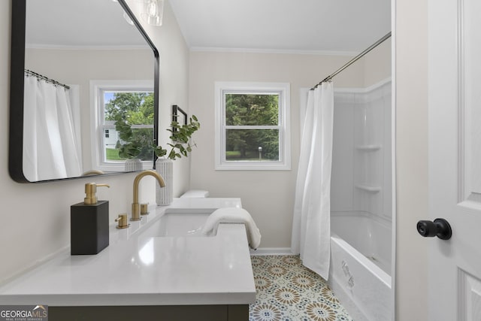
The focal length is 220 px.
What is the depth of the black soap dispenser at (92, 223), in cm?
66.3
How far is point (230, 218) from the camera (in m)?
1.021
